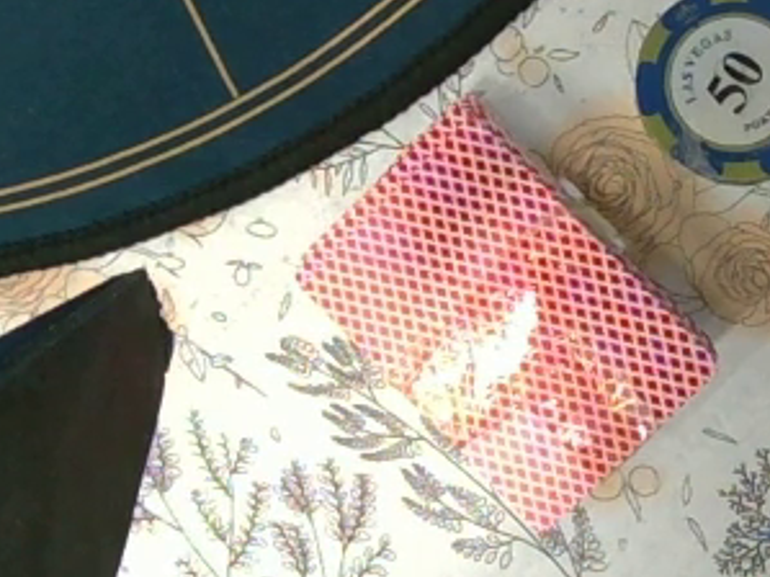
**Question:** hey, quick one: which side does the red-backed card deck need to scoot toward to be centred horizontally in the picture? Format: JSON
**Answer:** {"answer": "left"}

**Question:** Is the width of the red-backed card deck greater than 3 cm? Format: JSON
**Answer:** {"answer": true}

